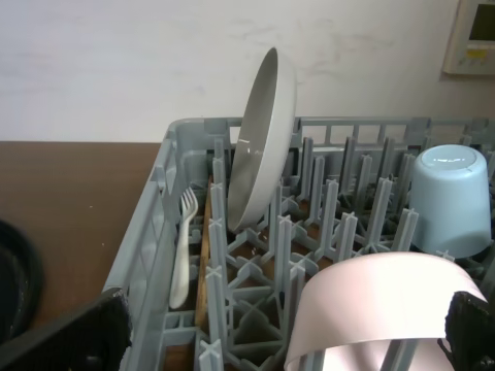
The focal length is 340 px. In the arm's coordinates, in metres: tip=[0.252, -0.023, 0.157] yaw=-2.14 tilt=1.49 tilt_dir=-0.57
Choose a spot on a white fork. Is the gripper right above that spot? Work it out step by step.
White fork: at (189, 200)
Going straight down, the gripper lands: below the picture
Error right in the picture ≈ -0.110 m
Error up in the picture ≈ 0.261 m
Picture right, in the arm's axes = (cos(yaw), sin(yaw)) = (cos(-2.14), sin(-2.14)) = (-0.539, -0.842)
Picture up, in the arm's axes = (-sin(yaw), cos(yaw)) = (0.842, -0.539)
Move = error right * picture right + error up * picture up = -0.110 * (-0.539, -0.842) + 0.261 * (0.842, -0.539) = (0.279, -0.048) m
Target = tip + move = (0.252, -0.023) + (0.279, -0.048) = (0.531, -0.071) m
Distance to move = sqrt(0.279^2 + (-0.048)^2) = 0.283 m
Lined up (within 0.02 m)? 0.283 >= 0.02, so no
